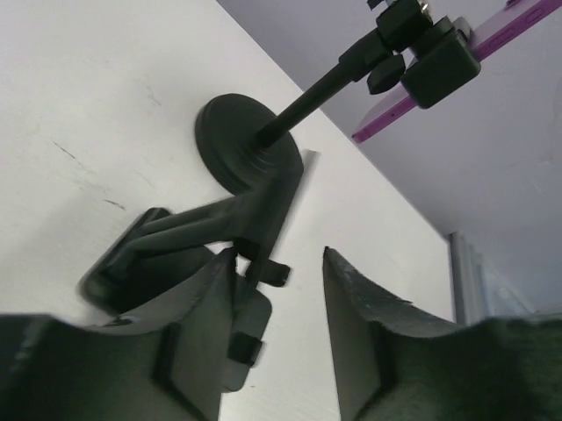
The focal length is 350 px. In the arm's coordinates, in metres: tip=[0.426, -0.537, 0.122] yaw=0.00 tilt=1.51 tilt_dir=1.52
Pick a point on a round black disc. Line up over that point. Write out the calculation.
Round black disc: at (229, 122)
Going straight down, the gripper lands at: (174, 313)
Error right in the image ≈ 0.009 m
Error up in the image ≈ 0.165 m
Image right, in the arm's axes = (cos(yaw), sin(yaw)) = (cos(0.00), sin(0.00)) = (1.000, 0.000)
Image up, in the arm's axes = (-sin(yaw), cos(yaw)) = (0.000, 1.000)
Move = error right × image right + error up × image up = 0.009 × (1.000, 0.000) + 0.165 × (0.000, 1.000) = (0.009, 0.165) m
Target = tip + move = (0.426, -0.537) + (0.009, 0.165) = (0.435, -0.372) m
Distance to move = √(0.009² + 0.165²) = 0.165 m
Lined up before the move (within 0.02 m)? 0.165 ≥ 0.02, so no
